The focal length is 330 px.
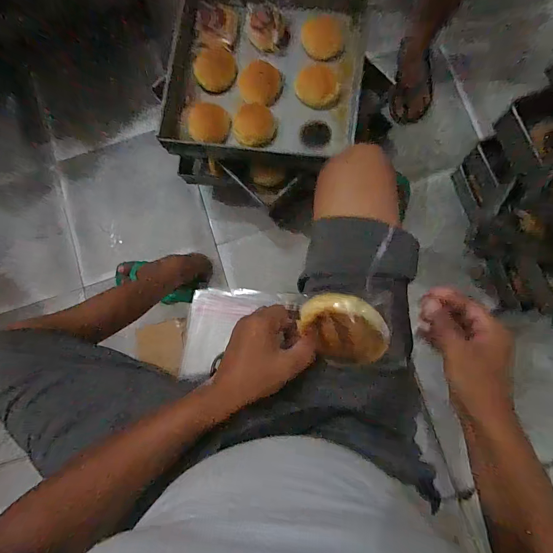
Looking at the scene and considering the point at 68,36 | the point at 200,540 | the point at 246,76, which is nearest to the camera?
the point at 200,540

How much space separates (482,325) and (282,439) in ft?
2.743

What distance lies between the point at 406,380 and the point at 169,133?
27.07 inches

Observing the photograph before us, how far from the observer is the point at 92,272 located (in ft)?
3.129

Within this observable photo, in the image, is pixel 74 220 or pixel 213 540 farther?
pixel 74 220

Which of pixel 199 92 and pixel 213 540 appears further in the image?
pixel 199 92

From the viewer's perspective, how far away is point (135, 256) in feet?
3.340

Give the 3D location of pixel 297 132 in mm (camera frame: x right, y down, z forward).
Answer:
(47, -326, 741)

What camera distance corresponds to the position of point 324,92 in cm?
71.9

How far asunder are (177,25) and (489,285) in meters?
1.002

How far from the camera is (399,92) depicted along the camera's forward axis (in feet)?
3.069

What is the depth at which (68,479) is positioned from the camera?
29.9 cm

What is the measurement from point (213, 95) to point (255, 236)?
1.197ft

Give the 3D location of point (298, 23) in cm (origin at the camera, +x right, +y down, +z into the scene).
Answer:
(5.1, -59.0, 76.4)

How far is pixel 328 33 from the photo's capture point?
0.769 meters

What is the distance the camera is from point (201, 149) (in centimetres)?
74.0

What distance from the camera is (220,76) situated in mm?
759

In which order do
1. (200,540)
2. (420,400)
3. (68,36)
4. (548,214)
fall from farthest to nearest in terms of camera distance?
(68,36) → (548,214) → (420,400) → (200,540)

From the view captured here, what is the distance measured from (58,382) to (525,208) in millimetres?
899

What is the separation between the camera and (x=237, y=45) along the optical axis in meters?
0.764

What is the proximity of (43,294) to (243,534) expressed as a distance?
1.099m

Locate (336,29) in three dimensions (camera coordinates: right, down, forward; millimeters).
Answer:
(140, -580, 769)

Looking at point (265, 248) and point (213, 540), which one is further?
point (265, 248)
